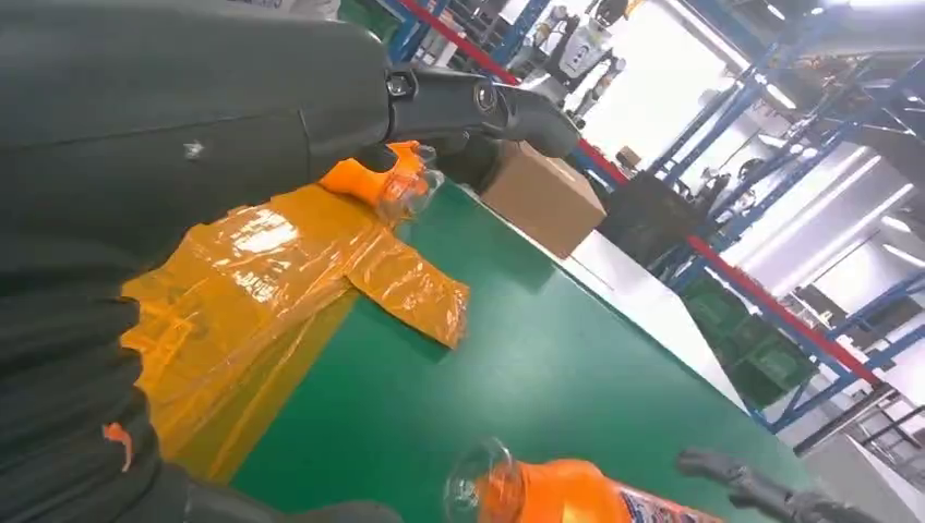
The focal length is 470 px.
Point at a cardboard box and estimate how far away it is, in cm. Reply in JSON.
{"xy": [538, 193], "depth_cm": 83.6}
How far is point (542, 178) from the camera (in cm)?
82.7
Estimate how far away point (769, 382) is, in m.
2.402
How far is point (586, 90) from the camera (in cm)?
302.2
